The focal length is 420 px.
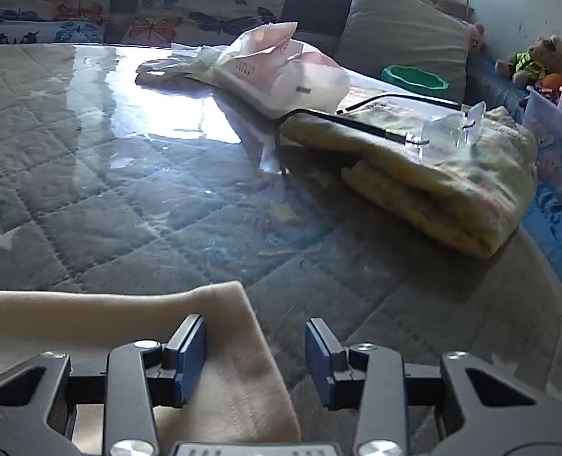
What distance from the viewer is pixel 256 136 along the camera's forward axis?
0.336m

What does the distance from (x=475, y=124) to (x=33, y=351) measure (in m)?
0.338

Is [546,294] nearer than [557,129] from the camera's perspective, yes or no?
Yes

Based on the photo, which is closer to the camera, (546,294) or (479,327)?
(479,327)

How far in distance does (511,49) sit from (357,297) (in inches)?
80.12

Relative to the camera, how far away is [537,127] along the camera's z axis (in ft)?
4.024

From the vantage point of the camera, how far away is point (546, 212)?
1033mm

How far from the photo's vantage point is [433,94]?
1.401 meters

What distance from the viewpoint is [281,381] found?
14.3 centimetres

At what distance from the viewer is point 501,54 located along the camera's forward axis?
1769 mm

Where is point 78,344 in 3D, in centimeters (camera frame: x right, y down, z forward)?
(-7.6, 4.4, 14.3)

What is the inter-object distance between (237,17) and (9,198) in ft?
5.193

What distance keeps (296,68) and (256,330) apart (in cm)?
25.5

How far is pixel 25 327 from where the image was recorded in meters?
0.138

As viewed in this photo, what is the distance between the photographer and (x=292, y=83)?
34.6 cm

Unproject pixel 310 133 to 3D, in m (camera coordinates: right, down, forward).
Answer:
(0.022, -0.071, 0.313)

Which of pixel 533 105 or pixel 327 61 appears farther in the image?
pixel 533 105

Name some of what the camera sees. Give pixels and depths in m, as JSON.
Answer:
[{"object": "folded yellow blanket", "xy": [432, 179], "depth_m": 0.255}, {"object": "pink-white plastic bag", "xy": [284, 70], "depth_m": 0.340}]
